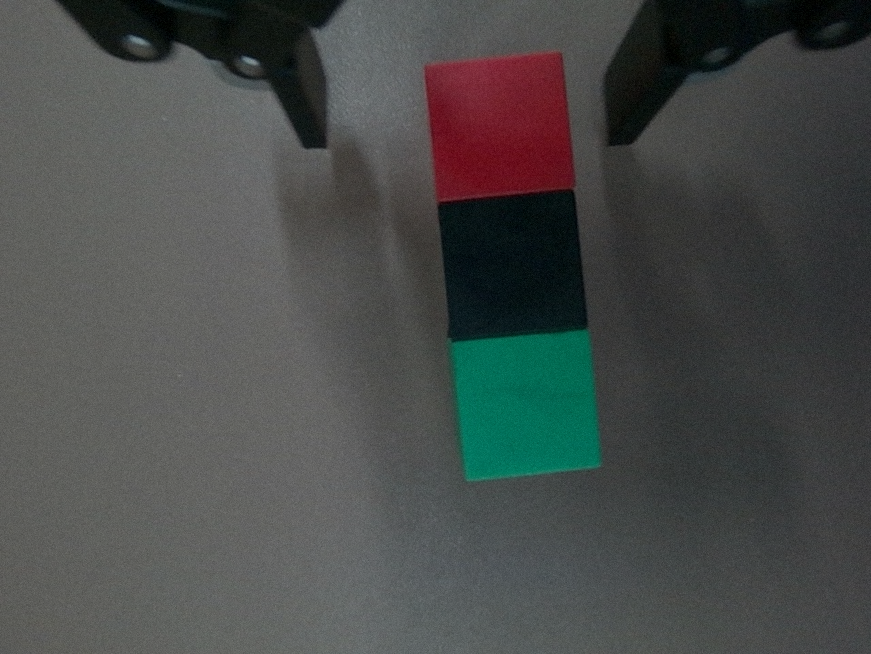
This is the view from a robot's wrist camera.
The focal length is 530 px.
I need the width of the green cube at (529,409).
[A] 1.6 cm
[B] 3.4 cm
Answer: B
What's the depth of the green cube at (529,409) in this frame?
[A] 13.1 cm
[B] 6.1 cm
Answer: A
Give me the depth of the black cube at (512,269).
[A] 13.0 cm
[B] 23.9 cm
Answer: A
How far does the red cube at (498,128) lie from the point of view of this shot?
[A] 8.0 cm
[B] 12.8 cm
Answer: B
